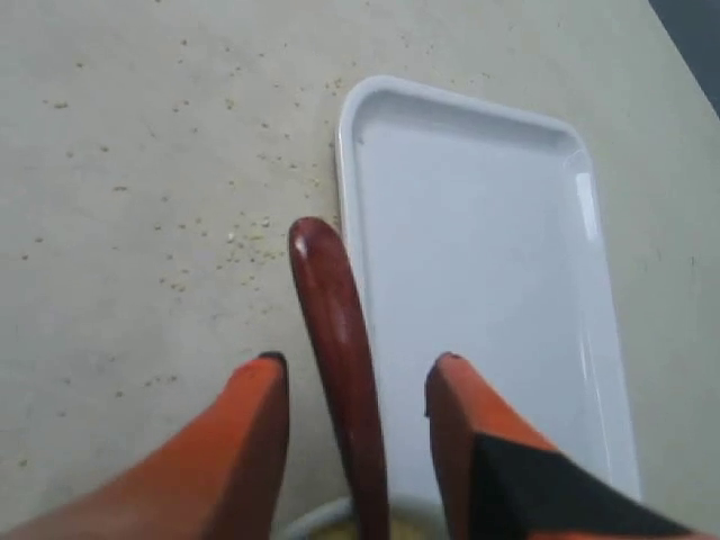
> Which is further off, the spot at pixel [394, 465] or the spot at pixel [622, 142]?
the spot at pixel [622, 142]
> Camera-to-spot at pixel [701, 489] range (centimetres)?
about 38.3 cm
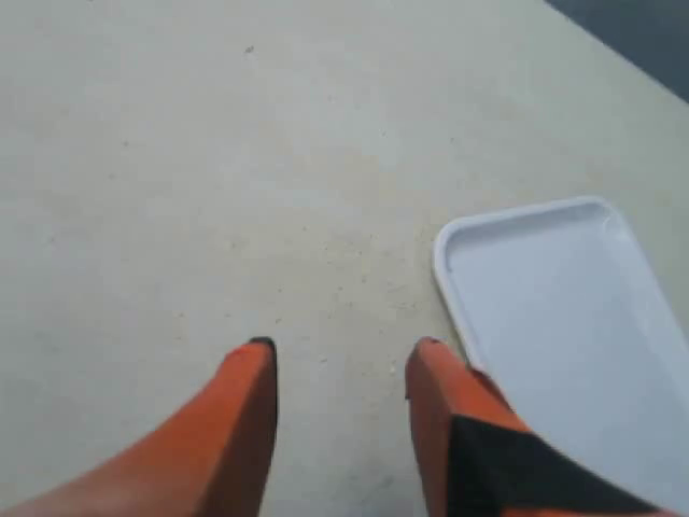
> Which is further off, the spot at pixel [60, 70] or the spot at pixel [515, 422]?
the spot at pixel [60, 70]
> Camera-to-spot at pixel [88, 491] range (centimetres)?
about 6.2 cm
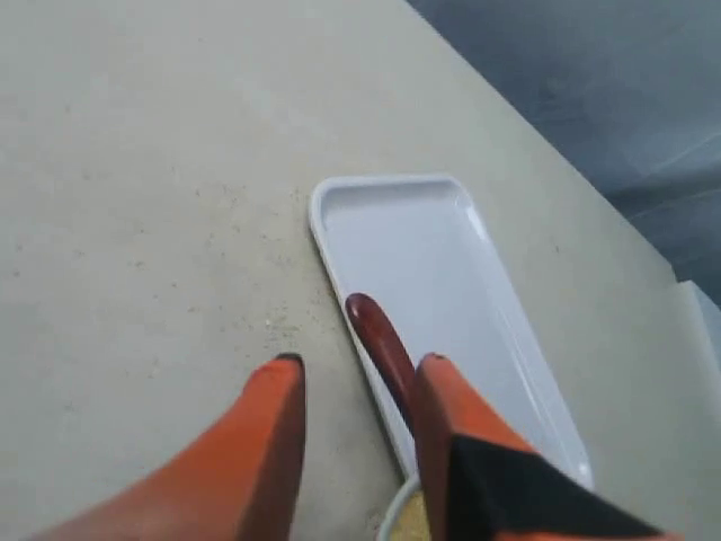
> Which is further off, the spot at pixel [709, 408] or the spot at pixel [110, 173]?
the spot at pixel [709, 408]
> Camera-to-spot at pixel [540, 515] range (centimetres)?
about 6.4 cm
